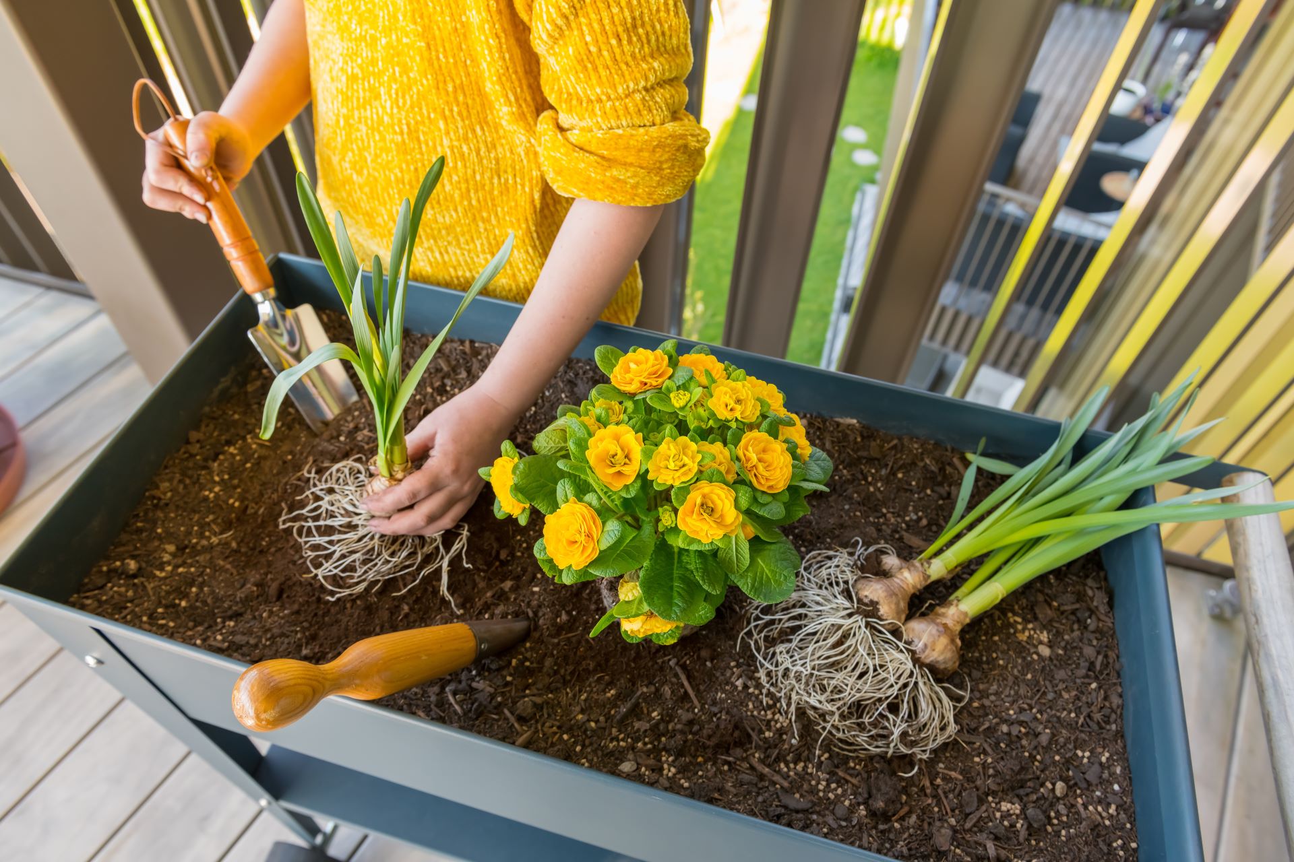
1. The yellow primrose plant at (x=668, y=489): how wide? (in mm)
194
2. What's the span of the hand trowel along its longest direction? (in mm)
292
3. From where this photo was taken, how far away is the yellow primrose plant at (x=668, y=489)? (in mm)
521
